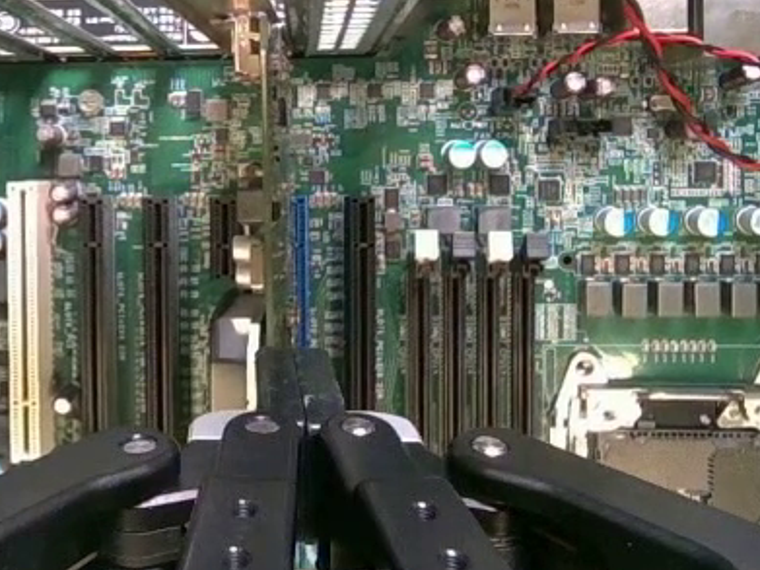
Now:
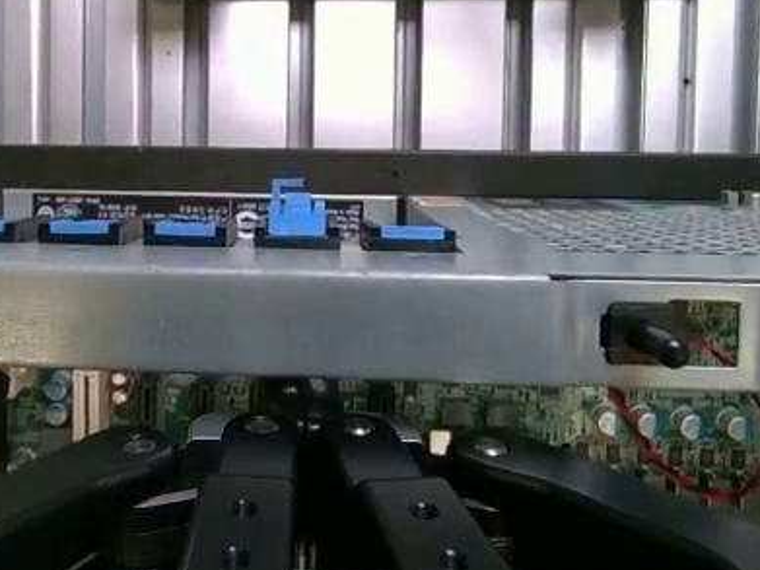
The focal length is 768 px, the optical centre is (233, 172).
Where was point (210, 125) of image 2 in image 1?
out of view
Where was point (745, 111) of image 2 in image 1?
out of view
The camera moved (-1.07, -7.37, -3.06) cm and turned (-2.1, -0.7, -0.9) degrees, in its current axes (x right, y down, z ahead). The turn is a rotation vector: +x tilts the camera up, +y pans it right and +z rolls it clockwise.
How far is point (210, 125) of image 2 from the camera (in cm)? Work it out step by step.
In image 1: out of view, so can't triangulate
Estimated depth ≈ 28.8 cm
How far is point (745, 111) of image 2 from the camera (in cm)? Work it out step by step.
In image 1: out of view, so can't triangulate
Estimated depth ≈ 27.2 cm
